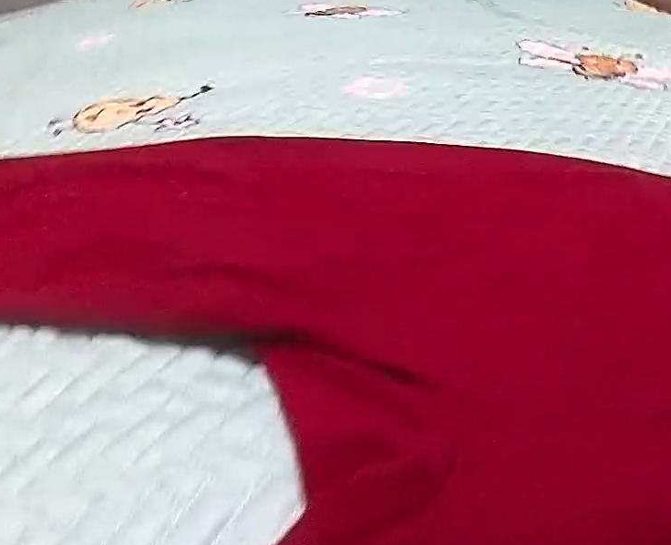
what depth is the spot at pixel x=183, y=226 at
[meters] ~0.361 m
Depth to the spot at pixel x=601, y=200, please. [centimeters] ~38.0 cm
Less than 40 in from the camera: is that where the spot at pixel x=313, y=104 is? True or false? true
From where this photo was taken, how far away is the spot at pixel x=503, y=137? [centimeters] ~48.2 cm
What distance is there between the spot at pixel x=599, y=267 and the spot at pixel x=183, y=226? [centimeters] ~21.6 cm
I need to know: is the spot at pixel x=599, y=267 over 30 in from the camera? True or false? false
